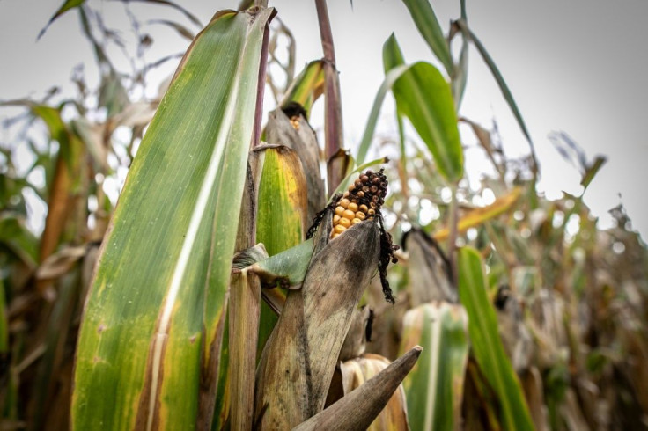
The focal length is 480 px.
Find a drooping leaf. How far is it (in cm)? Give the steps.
Position in the image: (497, 79)
Endpoints: (462, 19), (531, 148)
Size in the image = sqrt((531 - 462)^2 + (148 - 19)^2) = 146 px
Physical size ≈ 18.8 cm
Distance from the camera = focal length * physical size / size in the image = 480 * 18.8 / 146 = 61.8 cm
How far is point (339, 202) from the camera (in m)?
0.444
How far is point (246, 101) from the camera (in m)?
0.425
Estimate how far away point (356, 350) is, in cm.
54.3
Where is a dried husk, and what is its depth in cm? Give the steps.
Position in the image: (314, 327)
Endpoints: (270, 427), (360, 223)
Size in the image = sqrt((360 - 270)^2 + (427 - 223)^2) = 223 px
Physical size ≈ 18.1 cm
Distance from the camera = focal length * physical size / size in the image = 480 * 18.1 / 223 = 39.0 cm
